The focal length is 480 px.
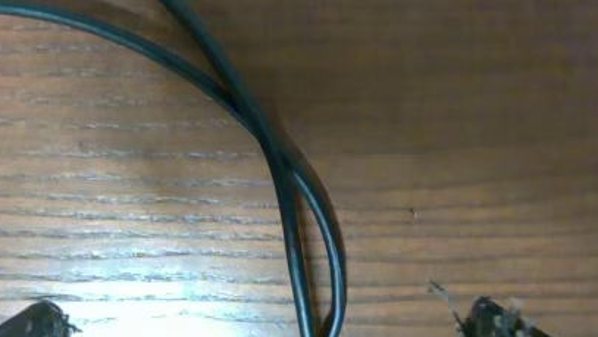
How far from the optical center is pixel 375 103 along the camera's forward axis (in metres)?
0.149

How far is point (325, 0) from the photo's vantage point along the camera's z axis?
0.144 meters

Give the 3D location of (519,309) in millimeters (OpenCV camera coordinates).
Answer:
(72, 46, 162)

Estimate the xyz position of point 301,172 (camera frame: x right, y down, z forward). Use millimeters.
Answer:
(1, 1, 148)

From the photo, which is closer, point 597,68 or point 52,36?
point 52,36

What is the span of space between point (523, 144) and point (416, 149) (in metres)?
0.034

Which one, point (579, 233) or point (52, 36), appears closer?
point (52, 36)

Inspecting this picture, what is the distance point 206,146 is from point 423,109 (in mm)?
68

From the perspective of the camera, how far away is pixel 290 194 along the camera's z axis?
0.485 ft

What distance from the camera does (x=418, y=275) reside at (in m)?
0.156

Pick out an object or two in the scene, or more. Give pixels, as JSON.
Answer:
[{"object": "long thin black cable", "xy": [268, 143]}]

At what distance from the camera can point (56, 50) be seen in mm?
136

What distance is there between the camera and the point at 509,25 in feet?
0.498

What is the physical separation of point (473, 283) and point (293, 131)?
7.7cm

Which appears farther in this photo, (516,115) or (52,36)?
(516,115)

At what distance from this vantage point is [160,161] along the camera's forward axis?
0.468ft

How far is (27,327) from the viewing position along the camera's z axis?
78 millimetres

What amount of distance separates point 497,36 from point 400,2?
0.032 metres
